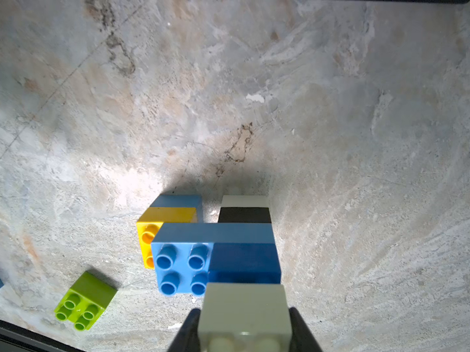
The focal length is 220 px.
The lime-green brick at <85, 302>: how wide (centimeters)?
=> roughly 3.2 centimeters
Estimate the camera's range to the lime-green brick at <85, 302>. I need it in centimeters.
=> roughly 18.3 centimeters
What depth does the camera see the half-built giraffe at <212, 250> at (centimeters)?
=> roughly 10.4 centimeters
